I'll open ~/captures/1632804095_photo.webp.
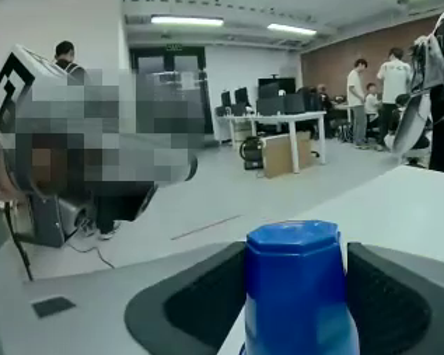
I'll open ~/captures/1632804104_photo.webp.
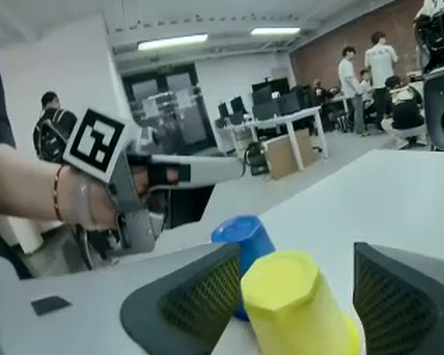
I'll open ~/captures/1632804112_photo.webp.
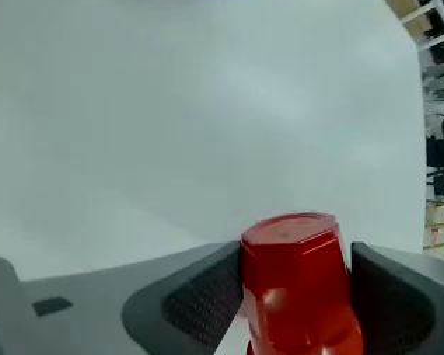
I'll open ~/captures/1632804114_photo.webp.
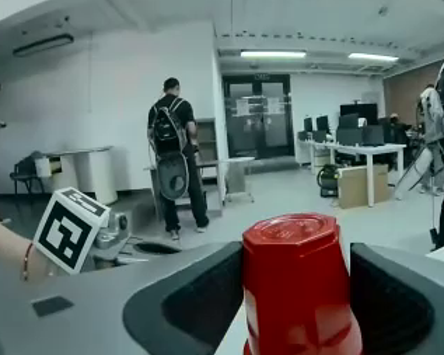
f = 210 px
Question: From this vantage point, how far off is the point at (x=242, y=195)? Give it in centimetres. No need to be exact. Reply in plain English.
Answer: Somewhere near 364 cm.

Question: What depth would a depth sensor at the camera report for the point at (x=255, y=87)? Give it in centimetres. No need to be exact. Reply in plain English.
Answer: 467 cm or so.

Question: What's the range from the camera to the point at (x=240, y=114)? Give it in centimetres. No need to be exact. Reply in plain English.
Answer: 485 cm, roughly.

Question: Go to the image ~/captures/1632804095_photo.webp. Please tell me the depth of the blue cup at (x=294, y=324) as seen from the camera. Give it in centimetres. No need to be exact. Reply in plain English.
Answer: 7 cm.

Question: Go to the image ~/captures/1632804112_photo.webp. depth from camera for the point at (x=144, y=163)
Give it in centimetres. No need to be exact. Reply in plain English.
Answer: The depth is 12 cm.

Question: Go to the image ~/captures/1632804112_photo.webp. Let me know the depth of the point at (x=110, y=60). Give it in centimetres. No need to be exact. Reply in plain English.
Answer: 12 cm, roughly.

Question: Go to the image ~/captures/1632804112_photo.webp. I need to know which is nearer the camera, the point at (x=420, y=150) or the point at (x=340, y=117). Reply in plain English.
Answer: That would be the point at (x=340, y=117).

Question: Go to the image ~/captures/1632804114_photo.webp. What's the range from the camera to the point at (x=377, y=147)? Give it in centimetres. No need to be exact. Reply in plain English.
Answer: It's roughly 211 cm from the lens.

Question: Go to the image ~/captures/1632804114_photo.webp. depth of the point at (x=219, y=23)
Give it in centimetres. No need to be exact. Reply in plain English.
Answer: Looks like 295 cm.

